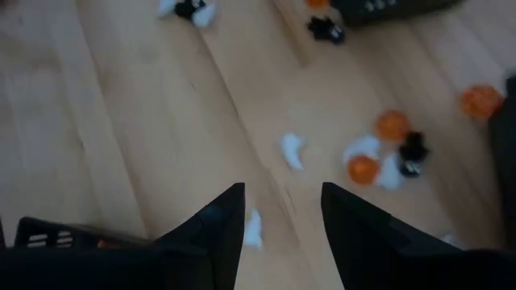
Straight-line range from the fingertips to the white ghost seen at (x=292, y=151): 117 millimetres.
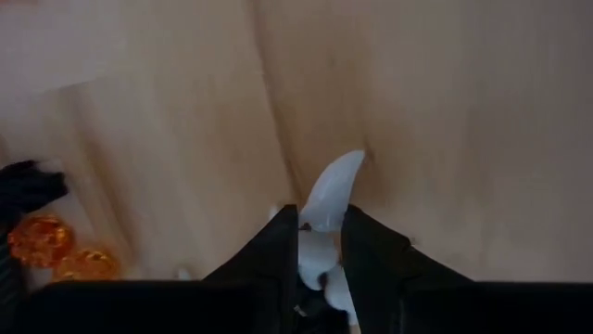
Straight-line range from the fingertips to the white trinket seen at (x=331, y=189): 12 millimetres.
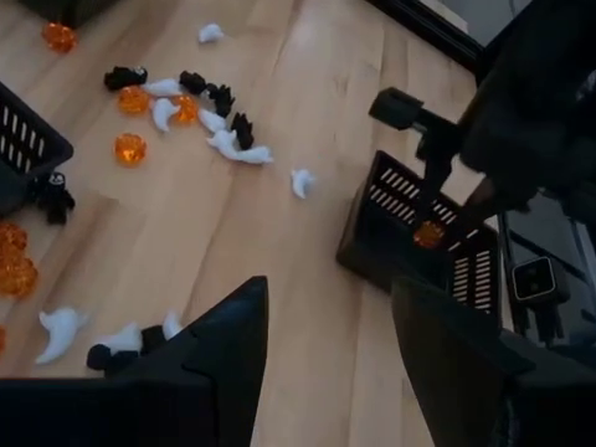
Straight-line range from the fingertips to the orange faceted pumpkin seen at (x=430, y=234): 265 millimetres.
